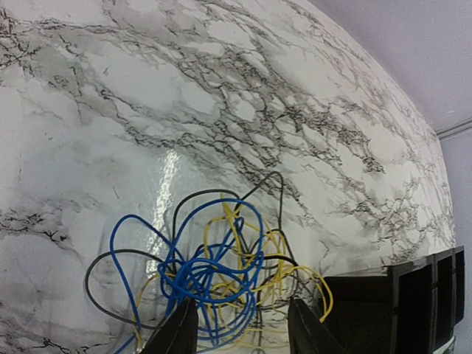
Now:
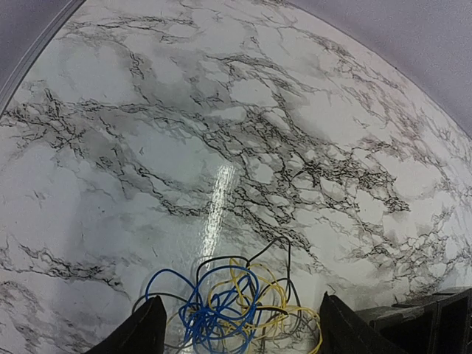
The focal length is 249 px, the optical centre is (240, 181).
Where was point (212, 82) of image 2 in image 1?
[189, 18]
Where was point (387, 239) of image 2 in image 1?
[369, 197]
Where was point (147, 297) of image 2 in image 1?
[106, 257]
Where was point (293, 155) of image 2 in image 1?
[274, 98]
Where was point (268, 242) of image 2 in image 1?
[255, 186]
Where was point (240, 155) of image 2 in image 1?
[220, 88]
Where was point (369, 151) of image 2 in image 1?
[344, 109]
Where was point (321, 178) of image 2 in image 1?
[303, 125]
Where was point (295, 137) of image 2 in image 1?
[274, 81]
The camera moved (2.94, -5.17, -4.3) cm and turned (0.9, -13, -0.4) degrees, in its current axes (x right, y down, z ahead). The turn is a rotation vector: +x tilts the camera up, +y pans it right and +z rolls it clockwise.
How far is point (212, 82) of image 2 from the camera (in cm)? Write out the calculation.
In image 1: (189, 18)
Lens distortion: too large to triangulate
Depth ≈ 26.3 cm
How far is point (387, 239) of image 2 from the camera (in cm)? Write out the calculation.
In image 1: (369, 197)
Lens distortion: too large to triangulate
Depth ≈ 29.1 cm
